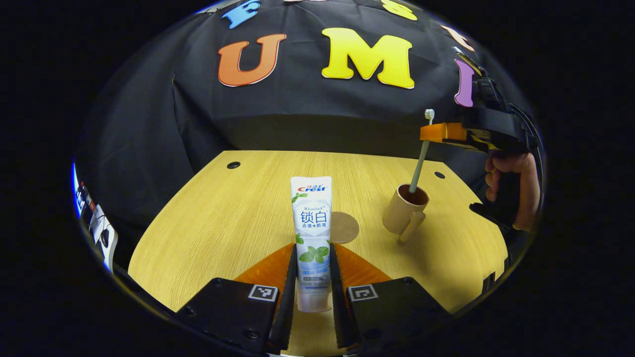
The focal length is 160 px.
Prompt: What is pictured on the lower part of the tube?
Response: It has a picture of green leaves.

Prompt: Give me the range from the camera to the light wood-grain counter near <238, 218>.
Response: From where the picture was taken, the light wood-grain counter near <238, 218> is about 31.5 centimetres away.

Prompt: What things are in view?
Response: A toothpaste tube, a mug, a toothbrush, a round coaster, a table, two grippers, a hand and colourful letters on a dark cloth are in view.

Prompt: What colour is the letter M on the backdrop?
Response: The letter M is yellow.

